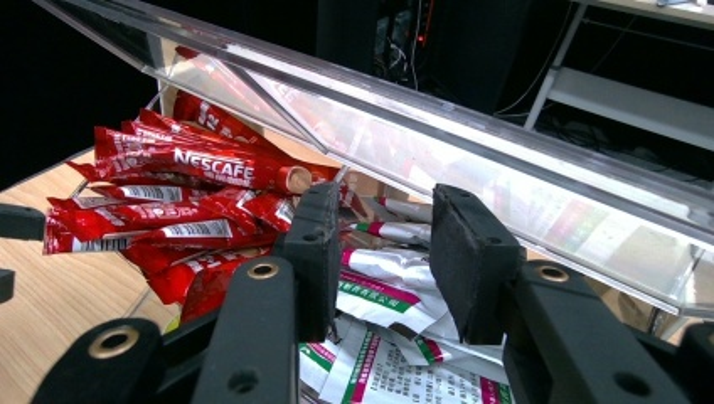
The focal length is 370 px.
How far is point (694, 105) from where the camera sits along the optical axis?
1.379 metres

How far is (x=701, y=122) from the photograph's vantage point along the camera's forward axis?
4.542 ft

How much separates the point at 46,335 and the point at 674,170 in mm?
2269

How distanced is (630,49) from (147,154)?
6.322ft

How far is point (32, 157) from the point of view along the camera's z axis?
86.3cm

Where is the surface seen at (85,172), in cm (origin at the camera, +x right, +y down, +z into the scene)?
(-13.8, -1.5, 18.5)

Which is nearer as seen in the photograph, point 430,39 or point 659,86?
point 659,86

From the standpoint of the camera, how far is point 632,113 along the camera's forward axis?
4.884 ft

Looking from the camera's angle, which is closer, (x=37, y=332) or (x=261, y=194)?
(x=261, y=194)

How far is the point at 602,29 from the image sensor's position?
156.3cm

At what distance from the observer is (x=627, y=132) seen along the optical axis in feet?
5.926

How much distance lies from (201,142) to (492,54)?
5.021ft

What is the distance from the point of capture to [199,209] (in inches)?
7.30

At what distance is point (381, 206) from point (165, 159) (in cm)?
11.6

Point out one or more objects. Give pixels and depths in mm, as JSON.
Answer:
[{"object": "white sachets", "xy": [379, 287], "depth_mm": 160}]

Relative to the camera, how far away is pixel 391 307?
14.6 cm

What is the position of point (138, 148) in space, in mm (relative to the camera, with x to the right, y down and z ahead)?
(-115, -28, 193)
